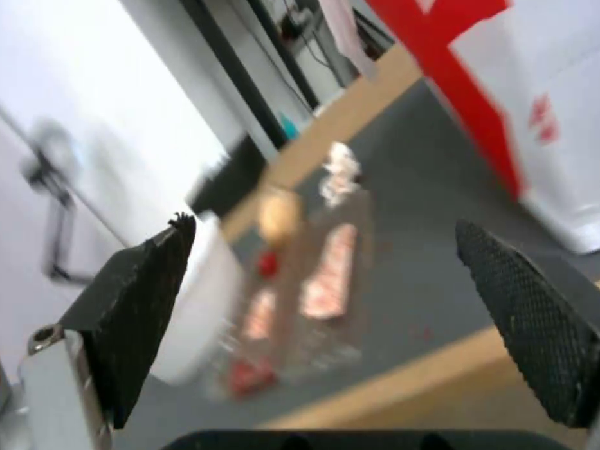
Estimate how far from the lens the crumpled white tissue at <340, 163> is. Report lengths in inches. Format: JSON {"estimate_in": 18.8}
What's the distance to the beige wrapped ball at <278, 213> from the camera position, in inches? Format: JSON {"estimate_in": 20.1}
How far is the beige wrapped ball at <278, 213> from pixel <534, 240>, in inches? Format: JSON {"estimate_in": 13.8}
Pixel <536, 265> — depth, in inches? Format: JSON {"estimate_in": 3.4}
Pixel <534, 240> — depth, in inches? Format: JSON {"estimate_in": 9.0}
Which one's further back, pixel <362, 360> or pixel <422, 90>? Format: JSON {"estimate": "pixel <422, 90>"}
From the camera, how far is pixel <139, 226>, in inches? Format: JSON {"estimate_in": 43.7}
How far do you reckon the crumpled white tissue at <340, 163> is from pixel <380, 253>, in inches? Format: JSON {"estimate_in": 6.1}
